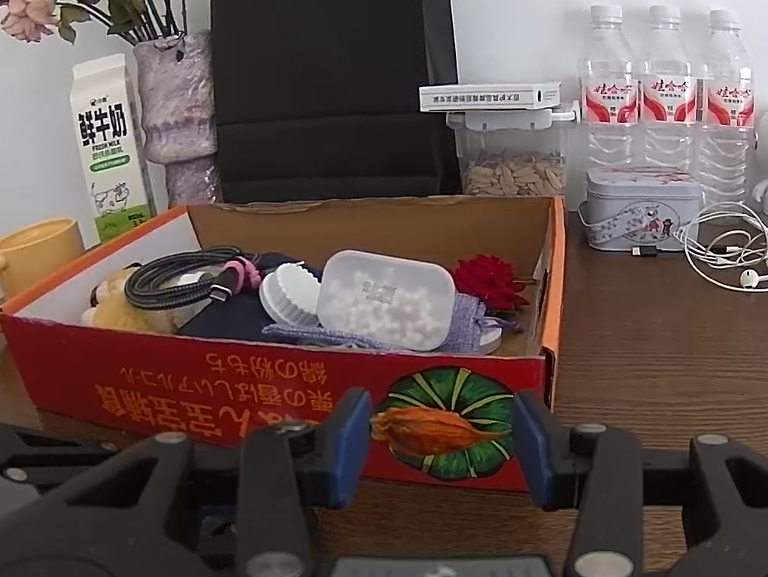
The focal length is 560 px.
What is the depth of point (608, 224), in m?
0.48
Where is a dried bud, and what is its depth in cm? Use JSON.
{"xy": [434, 431], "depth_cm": 14.3}
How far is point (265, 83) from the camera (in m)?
0.54
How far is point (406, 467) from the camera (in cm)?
23.2
